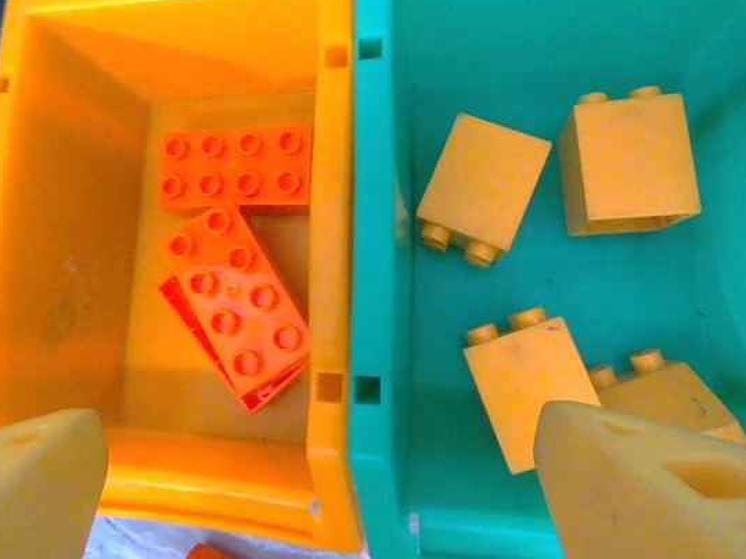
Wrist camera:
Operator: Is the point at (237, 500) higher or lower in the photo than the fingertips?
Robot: lower
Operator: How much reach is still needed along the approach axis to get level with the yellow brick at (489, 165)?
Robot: 9.8 centimetres
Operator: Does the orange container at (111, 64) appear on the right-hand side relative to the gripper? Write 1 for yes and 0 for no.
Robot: 0
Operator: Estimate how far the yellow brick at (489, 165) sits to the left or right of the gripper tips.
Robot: right by 5.6 centimetres
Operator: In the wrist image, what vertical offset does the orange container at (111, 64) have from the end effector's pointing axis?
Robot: up by 4.0 centimetres
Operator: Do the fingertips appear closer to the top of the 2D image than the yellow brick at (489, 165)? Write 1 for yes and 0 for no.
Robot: 0
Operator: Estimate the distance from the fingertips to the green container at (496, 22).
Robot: 13.7 centimetres
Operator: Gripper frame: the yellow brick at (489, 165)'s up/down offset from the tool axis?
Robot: up by 1.5 centimetres
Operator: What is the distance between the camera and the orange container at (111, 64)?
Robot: 20.7 centimetres
